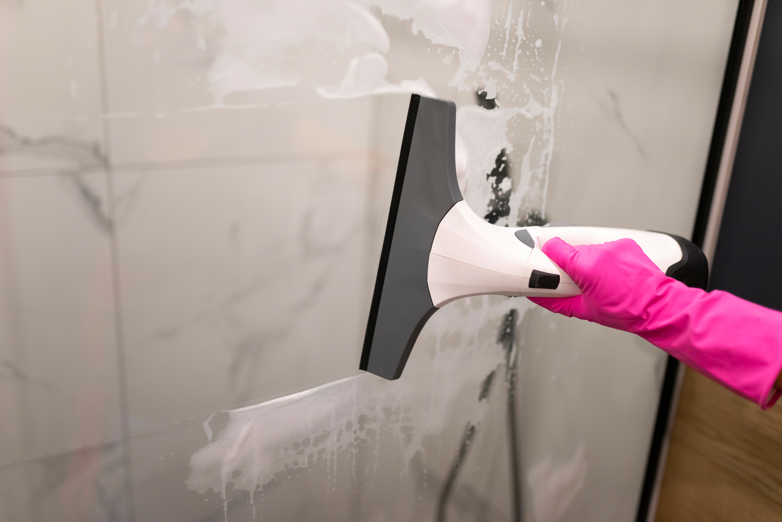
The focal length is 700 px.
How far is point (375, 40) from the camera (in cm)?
74.6
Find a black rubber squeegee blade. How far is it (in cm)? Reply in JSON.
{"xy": [411, 235], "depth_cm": 68.8}
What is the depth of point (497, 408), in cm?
99.5
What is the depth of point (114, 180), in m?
0.655
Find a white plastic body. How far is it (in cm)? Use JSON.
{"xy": [511, 260], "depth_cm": 67.7}
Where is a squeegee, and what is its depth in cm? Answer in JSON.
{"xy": [469, 246], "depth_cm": 67.7}
